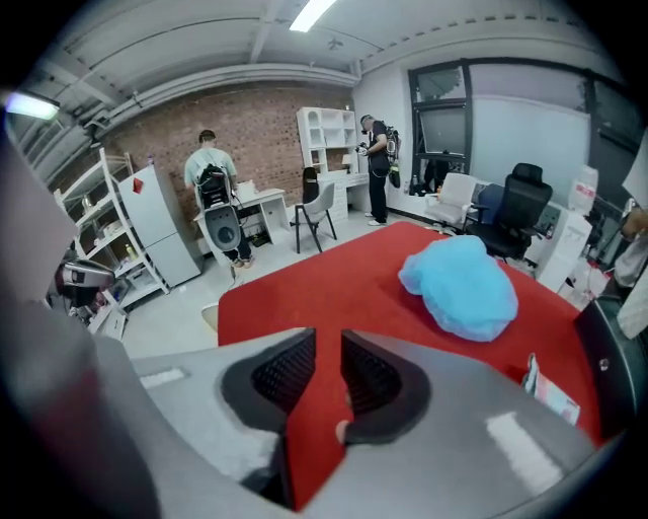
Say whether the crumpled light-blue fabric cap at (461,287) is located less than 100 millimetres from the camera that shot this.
No.
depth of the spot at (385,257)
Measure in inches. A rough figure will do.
It's about 14 inches away.
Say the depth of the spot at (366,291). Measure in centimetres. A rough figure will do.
The spot at (366,291) sits about 27 centimetres away.
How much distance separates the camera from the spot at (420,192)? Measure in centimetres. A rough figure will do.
226 centimetres from the camera.
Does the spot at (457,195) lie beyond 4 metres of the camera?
No.
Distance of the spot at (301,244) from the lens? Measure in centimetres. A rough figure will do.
Somewhere near 210 centimetres.
